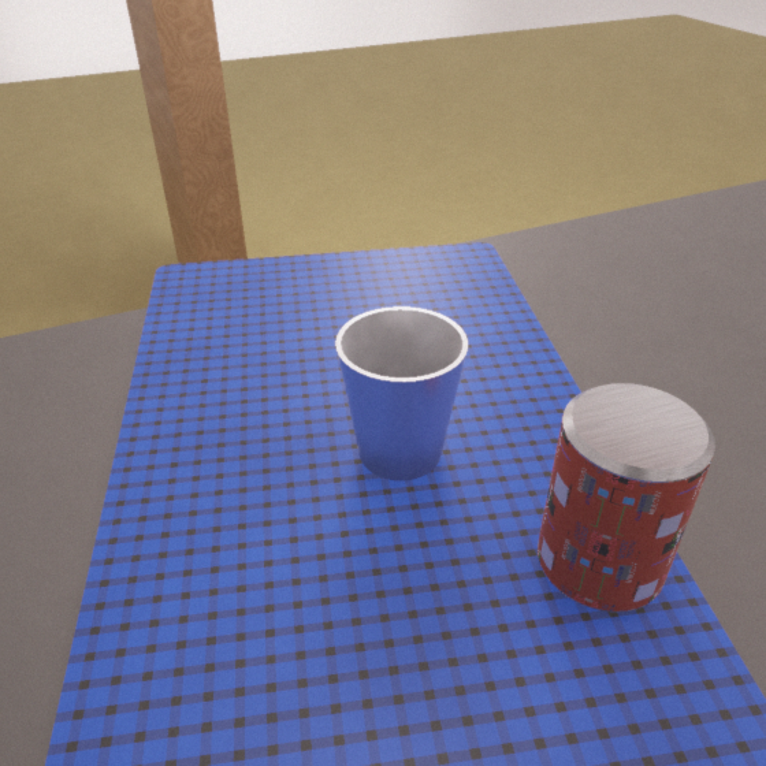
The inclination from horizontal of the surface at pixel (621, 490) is 90°.
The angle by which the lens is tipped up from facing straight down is 53°.
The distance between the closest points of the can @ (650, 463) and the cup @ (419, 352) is 7.4 centimeters.
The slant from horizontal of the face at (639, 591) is 90°.
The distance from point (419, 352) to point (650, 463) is 19.3 centimeters.
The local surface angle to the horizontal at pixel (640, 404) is 0°.
